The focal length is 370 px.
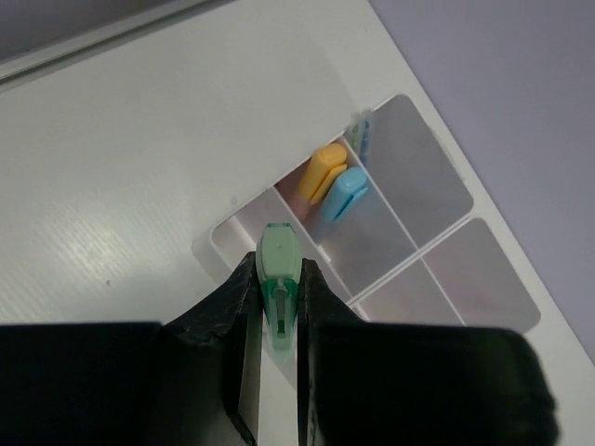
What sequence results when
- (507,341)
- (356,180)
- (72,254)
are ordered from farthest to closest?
1. (72,254)
2. (356,180)
3. (507,341)

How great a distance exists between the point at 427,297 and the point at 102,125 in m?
0.27

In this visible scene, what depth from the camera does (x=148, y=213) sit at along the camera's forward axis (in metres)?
0.28

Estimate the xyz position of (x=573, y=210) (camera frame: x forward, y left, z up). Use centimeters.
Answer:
(39.5, -30.2, 1.7)

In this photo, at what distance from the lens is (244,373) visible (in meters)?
0.08

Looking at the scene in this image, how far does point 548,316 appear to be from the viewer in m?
0.47

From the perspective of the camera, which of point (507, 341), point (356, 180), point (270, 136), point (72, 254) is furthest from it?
point (270, 136)

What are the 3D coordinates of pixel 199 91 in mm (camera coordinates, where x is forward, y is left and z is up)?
(315, 85, 117)

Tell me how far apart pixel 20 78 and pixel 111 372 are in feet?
1.04

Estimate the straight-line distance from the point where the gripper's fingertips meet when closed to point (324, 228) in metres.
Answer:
0.12

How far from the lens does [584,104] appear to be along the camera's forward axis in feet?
1.09

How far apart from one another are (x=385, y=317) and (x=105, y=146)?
25.7cm

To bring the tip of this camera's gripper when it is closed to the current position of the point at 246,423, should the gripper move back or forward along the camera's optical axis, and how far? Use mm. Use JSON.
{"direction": "back", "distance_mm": 61}

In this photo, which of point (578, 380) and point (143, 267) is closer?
point (143, 267)

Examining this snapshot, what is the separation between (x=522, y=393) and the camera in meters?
0.03

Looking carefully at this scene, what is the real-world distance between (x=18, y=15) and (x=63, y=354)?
336mm

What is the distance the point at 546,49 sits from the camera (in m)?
0.33

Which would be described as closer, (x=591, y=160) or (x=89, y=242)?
(x=89, y=242)

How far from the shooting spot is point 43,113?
260 mm

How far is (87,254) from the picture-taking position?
258 mm

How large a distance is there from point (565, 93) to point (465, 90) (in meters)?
0.10

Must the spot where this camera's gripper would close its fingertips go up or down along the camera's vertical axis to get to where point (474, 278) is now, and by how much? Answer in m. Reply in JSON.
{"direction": "down", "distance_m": 0.022}

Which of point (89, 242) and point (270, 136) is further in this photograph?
point (270, 136)

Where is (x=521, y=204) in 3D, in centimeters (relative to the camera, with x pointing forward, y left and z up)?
(43.4, -26.8, 2.6)

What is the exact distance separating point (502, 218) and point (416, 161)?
275mm

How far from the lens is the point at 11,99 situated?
0.831 feet

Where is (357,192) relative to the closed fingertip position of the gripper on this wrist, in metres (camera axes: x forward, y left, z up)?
(0.079, -0.044, 0.038)
